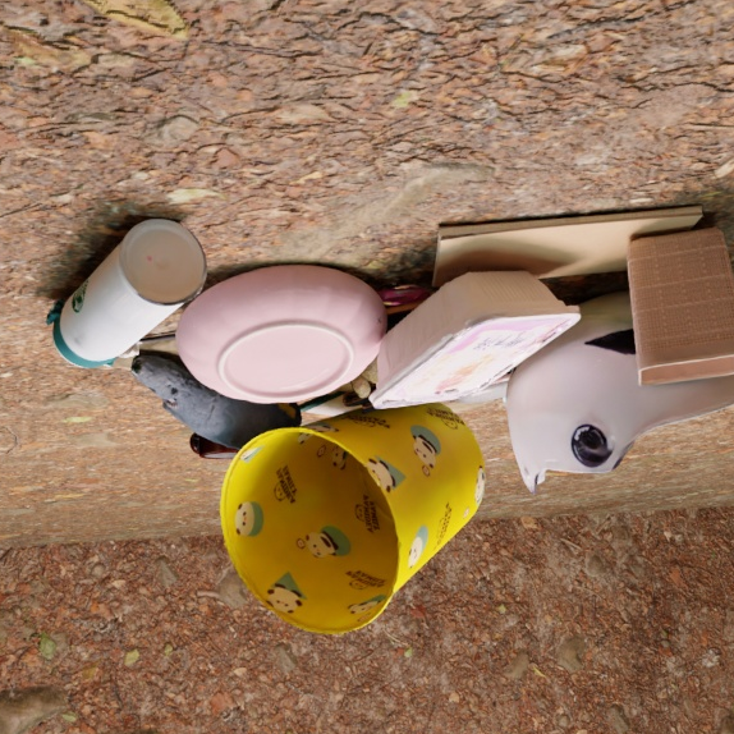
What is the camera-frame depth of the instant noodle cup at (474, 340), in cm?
104.2
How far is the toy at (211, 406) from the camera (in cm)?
136.1
